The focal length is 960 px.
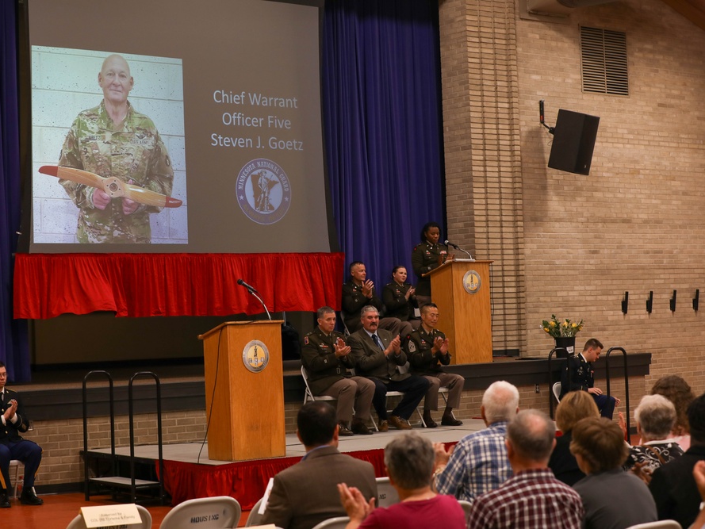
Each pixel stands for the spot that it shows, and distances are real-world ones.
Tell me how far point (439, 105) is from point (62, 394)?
650 cm

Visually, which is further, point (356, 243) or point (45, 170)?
point (356, 243)

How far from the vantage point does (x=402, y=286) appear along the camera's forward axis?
11.3 metres

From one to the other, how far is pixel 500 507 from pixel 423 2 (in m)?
10.6

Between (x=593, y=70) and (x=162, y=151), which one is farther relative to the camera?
(x=593, y=70)

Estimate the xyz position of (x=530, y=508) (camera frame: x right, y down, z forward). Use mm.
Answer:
(573, 788, 3122)

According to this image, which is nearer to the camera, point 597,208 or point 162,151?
point 162,151

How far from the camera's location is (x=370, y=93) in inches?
478

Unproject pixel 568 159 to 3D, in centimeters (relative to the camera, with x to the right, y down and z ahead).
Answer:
(279, -135, 1252)

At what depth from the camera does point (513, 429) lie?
10.9 feet

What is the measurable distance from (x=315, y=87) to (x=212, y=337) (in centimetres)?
457

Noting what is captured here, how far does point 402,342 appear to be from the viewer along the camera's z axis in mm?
10267

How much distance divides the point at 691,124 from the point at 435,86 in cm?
426

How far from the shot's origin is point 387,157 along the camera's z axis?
1226cm

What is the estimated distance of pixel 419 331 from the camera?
33.0ft

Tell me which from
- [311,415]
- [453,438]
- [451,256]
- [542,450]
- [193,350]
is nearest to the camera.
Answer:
[542,450]

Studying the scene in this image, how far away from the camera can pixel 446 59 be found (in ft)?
41.4

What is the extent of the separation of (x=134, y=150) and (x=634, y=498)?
743cm

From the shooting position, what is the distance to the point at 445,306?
10915mm

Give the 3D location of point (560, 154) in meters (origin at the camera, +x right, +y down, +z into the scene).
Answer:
(2.70, -1.43, 12.57)

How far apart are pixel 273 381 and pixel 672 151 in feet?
28.5

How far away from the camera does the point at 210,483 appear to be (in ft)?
23.8

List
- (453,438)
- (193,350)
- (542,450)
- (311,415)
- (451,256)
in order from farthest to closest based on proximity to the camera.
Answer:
(193,350), (451,256), (453,438), (311,415), (542,450)
